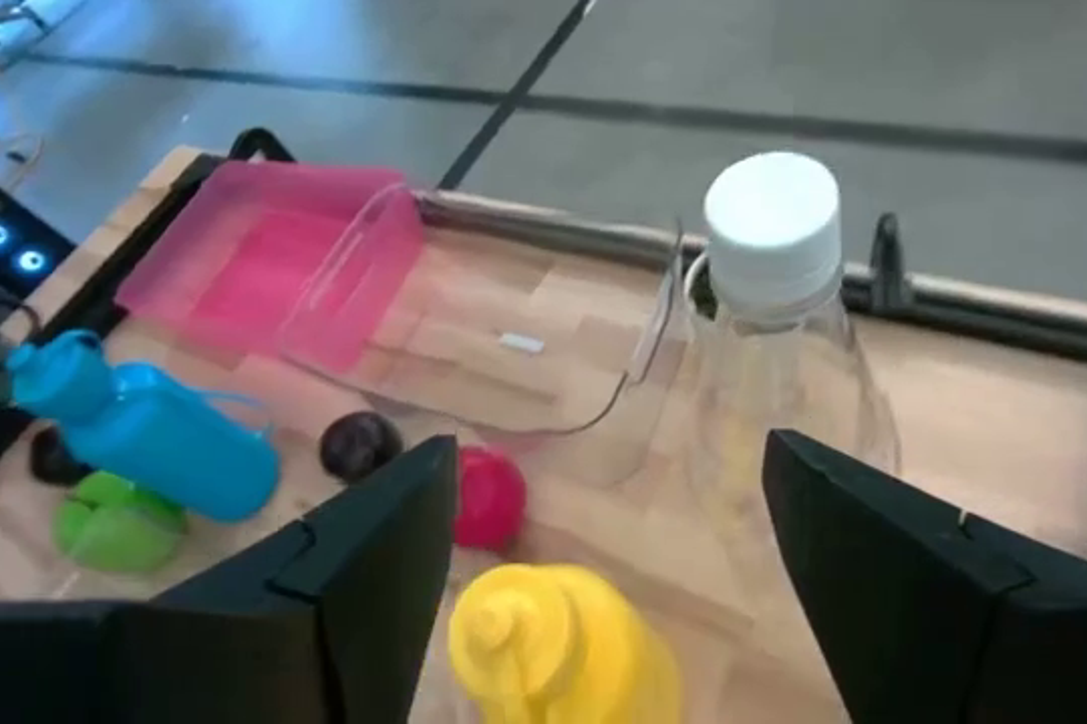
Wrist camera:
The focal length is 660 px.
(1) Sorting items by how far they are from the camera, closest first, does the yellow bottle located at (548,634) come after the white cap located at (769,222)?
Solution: yes
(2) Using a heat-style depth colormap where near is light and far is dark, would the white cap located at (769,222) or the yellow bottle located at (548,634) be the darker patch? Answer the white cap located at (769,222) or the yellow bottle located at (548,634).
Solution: the yellow bottle
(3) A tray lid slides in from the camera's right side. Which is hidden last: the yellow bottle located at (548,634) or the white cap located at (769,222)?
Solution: the yellow bottle
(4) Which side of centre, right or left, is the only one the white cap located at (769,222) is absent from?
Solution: left
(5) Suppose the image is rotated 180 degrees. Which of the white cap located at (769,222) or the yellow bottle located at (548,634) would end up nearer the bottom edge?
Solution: the white cap
